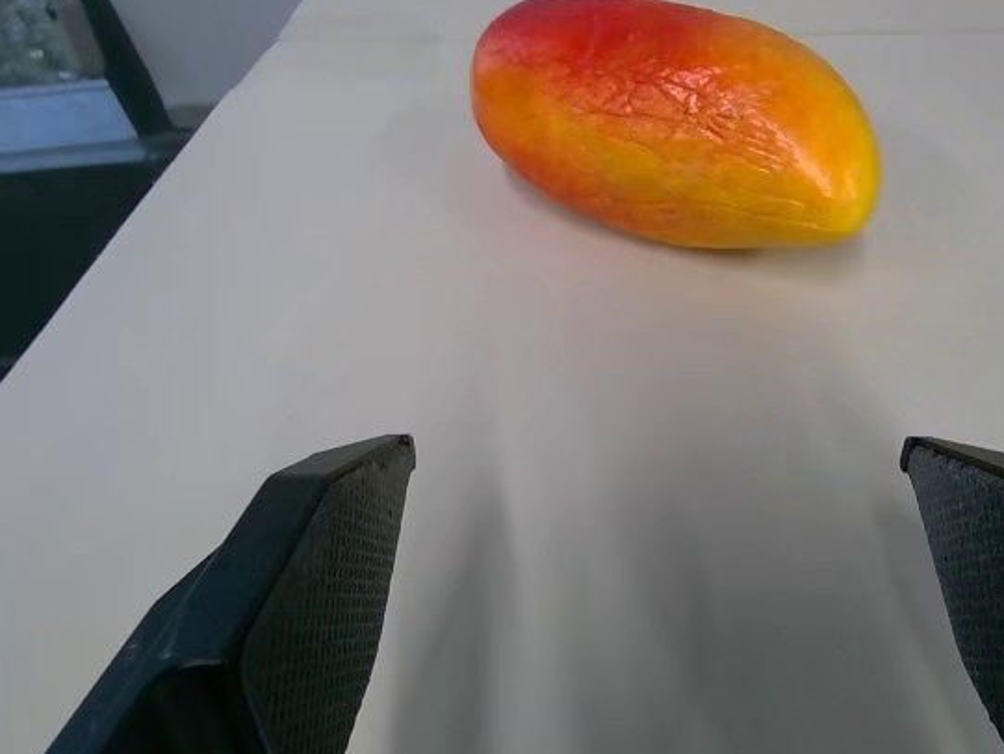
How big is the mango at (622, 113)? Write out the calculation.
Actual span: about 10.1 cm
Edge pixels: (472, 82), (881, 167)
Span in the image = sqrt((881 - 472)^2 + (167 - 82)^2) = 418 px
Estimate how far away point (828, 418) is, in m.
0.155
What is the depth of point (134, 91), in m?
0.848
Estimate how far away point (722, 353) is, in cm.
16.9
